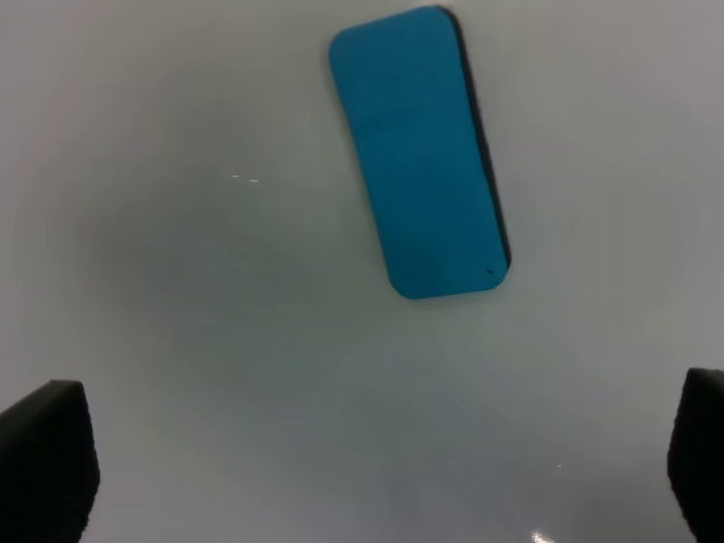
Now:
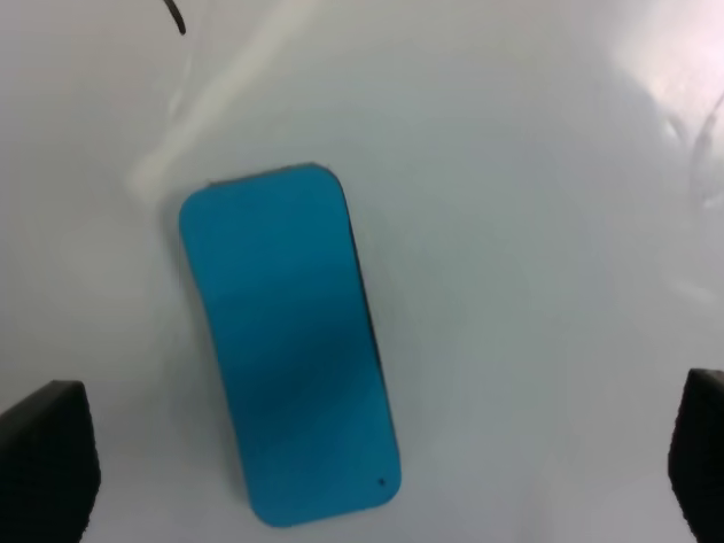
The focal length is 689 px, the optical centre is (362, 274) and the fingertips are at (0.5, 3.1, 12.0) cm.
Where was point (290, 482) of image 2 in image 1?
[418, 264]
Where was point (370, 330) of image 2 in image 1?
[479, 142]
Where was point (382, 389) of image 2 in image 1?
[491, 196]
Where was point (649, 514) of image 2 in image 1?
out of view
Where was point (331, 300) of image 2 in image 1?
[446, 116]
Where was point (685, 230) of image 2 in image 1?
out of view
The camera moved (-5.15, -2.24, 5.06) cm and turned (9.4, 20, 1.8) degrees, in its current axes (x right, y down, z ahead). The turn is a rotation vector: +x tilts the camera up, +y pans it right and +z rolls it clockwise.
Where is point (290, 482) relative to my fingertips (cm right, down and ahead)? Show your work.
Match in image 1: (418, 264)
Lens distortion: small
Corrected for the turn = (418, 264) rotated by (-9.4, -20, -1.8) degrees = (173, 383)
Parallax in x = 173 − 290 = -117 px
Pixels from centre = 173 − 362 = -189 px
Depth = (focal length × move right − pixels from centre × move ahead) ÷ parallax = (689 × (-5.15) − (-189) × 5.06) ÷ (-117) = (-3548.35 − (-956.34)) ÷ (-117) = -2592.01 ÷ (-117) = 22.2 cm
Right of the camera = (x − centre x) × depth ÷ focal length = (290 − 362) × 22.2 ÷ 689 = -2.3 cm
Down from the camera = (y − centre y) × depth ÷ focal length = (482 − 274) × 22.2 ÷ 689 = 6.7 cm
From the fingertips = (right, down, depth) − fingertips = (-2.3, 6.7, 22.2) − (0.5, 3.1, 12.0) = (-2.8, 3.6, 10.2) cm
Between the fingers? no
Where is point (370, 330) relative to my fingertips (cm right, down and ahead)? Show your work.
Match in image 1: (479, 142)
Lens distortion: small
Corrected for the turn = (479, 142) rotated by (-9.4, -20, -1.8) degrees = (233, 258)
Parallax in x = 233 − 370 = -137 px
Pixels from centre = 233 − 362 = -129 px
Depth = (focal length × move right − pixels from centre × move ahead) ÷ parallax = (689 × (-5.15) − (-129) × 5.06) ÷ (-137) = (-3548.35 − (-652.74)) ÷ (-137) = -2895.61 ÷ (-137) = 21.1 cm
Right of the camera = (x − centre x) × depth ÷ focal length = (370 − 362) × 21.1 ÷ 689 = 0.2 cm
Down from the camera = (y − centre y) × depth ÷ focal length = (330 − 274) × 21.1 ÷ 689 = 1.7 cm
From the fingertips = (right, down, depth) − fingertips = (0.2, 1.7, 21.1) − (0.5, 3.1, 12.0) = (-0.3, -1.4, 9.1) cm
Between the fingers? no
